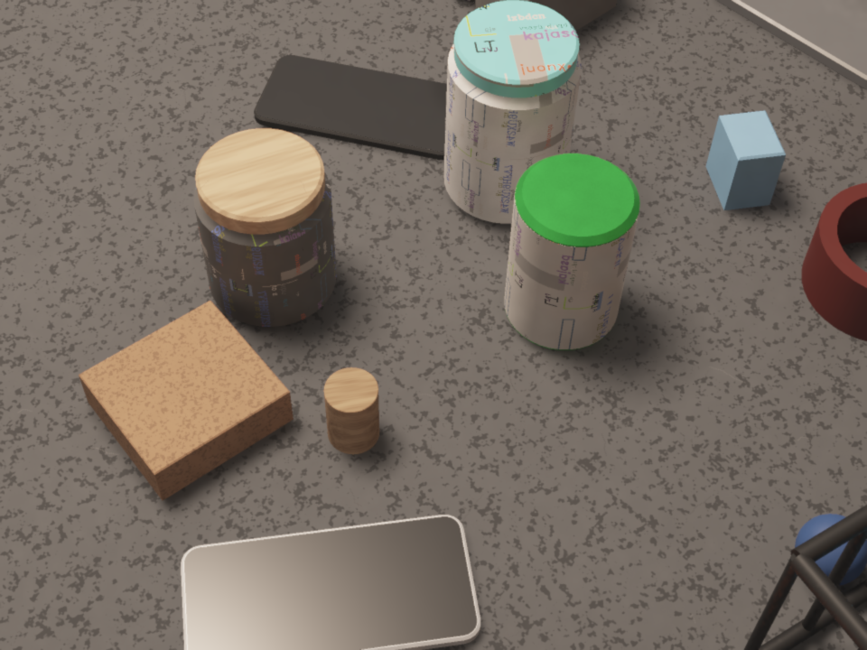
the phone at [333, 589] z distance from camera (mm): 732
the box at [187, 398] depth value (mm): 779
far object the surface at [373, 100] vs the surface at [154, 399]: surface at [373, 100]
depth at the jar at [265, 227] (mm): 773
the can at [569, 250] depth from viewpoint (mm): 762
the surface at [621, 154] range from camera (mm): 950
